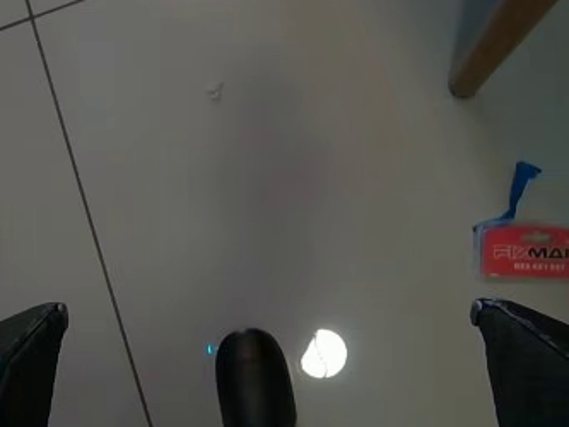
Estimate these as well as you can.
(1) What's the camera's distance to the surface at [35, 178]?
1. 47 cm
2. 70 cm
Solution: 2. 70 cm
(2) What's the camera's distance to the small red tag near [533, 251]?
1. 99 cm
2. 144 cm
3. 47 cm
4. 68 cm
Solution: 4. 68 cm
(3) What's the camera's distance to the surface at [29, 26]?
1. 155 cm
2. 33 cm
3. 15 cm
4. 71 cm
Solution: 4. 71 cm
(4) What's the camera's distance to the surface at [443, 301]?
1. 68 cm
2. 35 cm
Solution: 1. 68 cm
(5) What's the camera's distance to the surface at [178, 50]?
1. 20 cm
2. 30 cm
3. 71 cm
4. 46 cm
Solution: 3. 71 cm
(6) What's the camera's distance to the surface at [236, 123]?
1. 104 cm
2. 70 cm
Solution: 2. 70 cm
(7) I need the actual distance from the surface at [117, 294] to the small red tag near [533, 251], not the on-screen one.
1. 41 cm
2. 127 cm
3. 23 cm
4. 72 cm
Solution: 1. 41 cm
